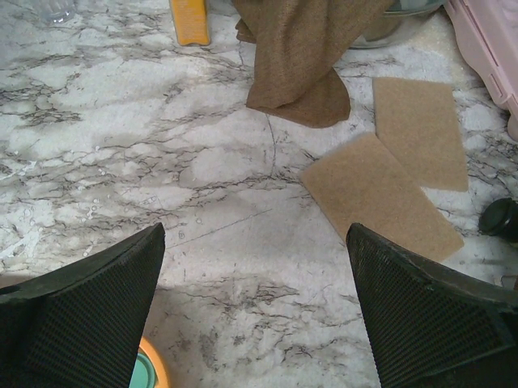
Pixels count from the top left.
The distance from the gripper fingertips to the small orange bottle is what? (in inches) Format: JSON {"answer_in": 13.0}
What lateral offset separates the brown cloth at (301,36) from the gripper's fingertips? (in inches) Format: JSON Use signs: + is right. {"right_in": 1.7}
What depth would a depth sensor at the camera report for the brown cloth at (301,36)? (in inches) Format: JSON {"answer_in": 11.6}
